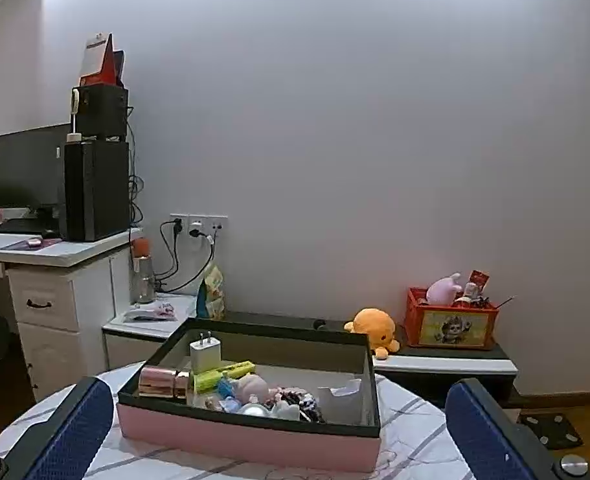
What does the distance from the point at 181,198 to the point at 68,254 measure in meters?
0.566

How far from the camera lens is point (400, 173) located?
1.458m

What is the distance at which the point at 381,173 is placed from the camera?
1466mm

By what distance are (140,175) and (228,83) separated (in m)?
0.529

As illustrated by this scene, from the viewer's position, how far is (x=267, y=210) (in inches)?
60.41

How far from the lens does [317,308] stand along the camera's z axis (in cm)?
157.6

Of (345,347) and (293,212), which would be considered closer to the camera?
(345,347)

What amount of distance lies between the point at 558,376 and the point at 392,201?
1.170 metres

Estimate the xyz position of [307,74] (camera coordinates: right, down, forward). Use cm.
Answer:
(5.4, -63.1, 143.5)

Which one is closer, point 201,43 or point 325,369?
point 325,369

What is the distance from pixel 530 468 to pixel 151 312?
1417 mm

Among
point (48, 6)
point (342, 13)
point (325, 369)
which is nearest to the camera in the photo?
point (325, 369)

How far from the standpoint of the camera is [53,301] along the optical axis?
1.111m

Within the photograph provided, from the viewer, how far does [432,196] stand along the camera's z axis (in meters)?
1.459

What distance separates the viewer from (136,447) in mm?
360

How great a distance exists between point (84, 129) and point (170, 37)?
0.540 m

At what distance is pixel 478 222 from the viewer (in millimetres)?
1455

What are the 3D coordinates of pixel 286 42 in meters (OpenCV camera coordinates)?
(-0.025, -0.770, 1.420)

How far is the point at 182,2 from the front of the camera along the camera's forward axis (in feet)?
4.692

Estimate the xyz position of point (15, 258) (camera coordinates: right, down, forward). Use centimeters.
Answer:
(-93.3, 4.7, 109.8)

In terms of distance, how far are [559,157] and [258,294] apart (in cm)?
139.3

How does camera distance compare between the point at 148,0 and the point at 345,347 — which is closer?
the point at 345,347

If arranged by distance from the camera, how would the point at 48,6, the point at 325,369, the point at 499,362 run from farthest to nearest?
the point at 48,6
the point at 499,362
the point at 325,369
